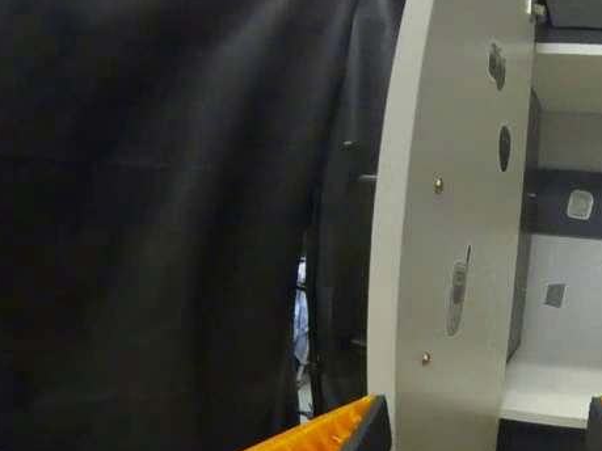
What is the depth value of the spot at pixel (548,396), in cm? About 38.5cm
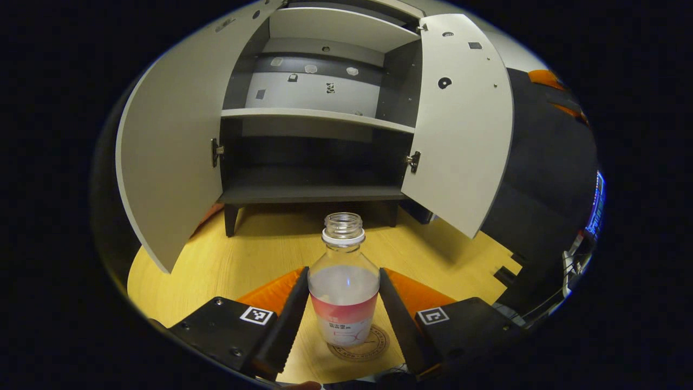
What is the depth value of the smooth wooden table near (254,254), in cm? About 29.2cm
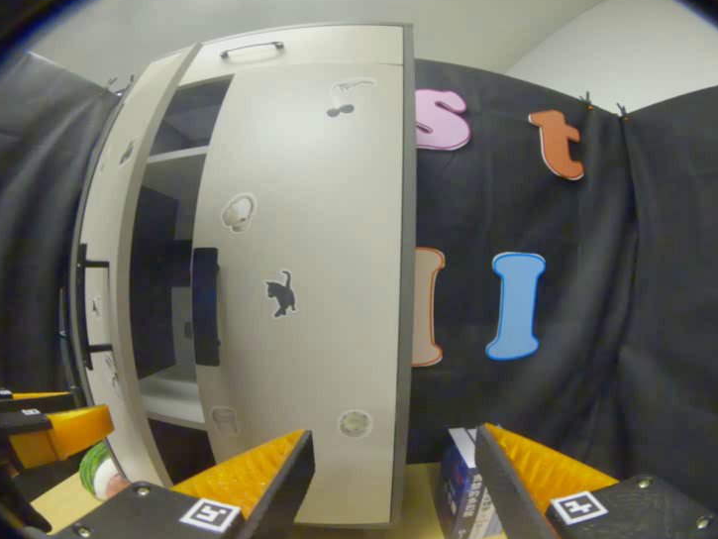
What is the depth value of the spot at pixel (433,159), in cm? About 73.7cm
